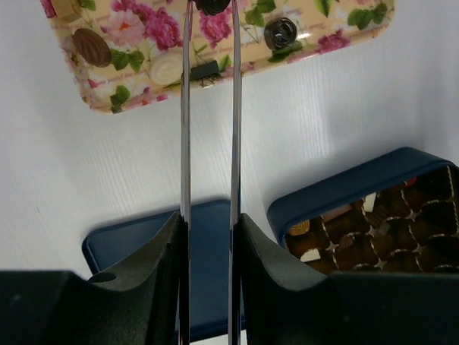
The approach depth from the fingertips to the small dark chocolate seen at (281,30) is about 190 millimeters.
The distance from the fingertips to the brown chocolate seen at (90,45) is 204 millimeters.
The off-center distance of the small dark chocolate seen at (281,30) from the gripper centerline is 62 millimeters right.
